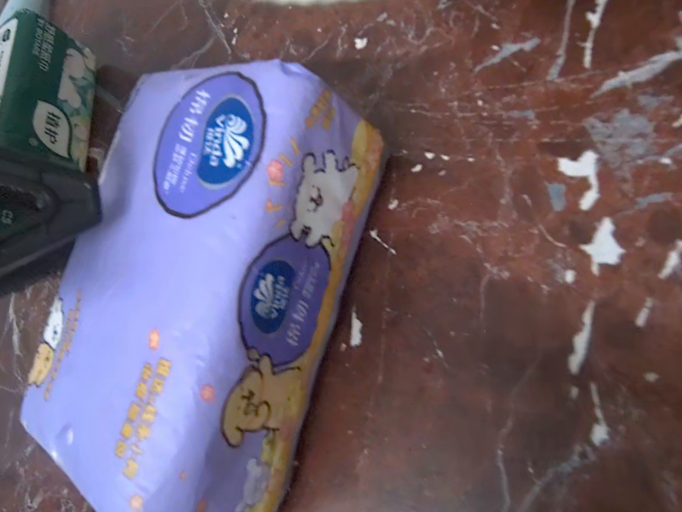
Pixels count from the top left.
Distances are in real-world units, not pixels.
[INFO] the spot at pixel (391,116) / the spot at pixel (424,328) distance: 0.078 m
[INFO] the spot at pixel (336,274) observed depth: 0.171 m
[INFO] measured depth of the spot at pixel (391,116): 0.200 m
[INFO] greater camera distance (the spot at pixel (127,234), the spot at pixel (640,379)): The spot at pixel (127,234)
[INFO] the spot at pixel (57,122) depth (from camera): 0.311 m
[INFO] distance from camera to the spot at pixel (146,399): 0.147 m
